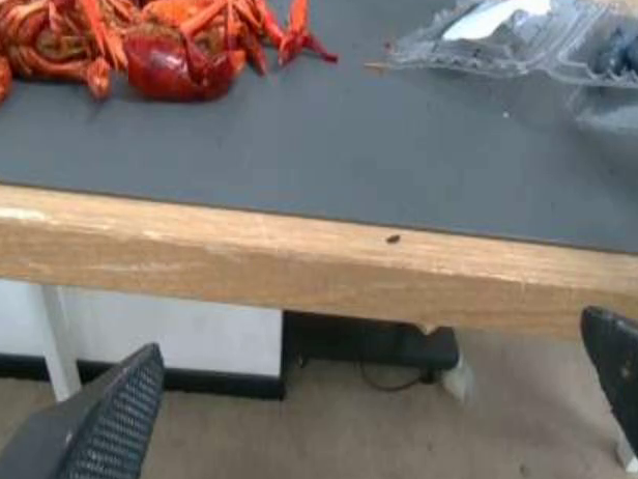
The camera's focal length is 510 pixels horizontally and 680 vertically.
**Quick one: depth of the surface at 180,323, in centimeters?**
109.3 centimeters

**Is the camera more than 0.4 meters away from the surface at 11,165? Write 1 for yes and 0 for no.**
0

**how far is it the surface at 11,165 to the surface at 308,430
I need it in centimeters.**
95.7 centimeters

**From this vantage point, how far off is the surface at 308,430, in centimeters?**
110.1 centimeters

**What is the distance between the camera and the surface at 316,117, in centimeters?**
27.7 centimeters

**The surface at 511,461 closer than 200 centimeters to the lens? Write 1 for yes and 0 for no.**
1

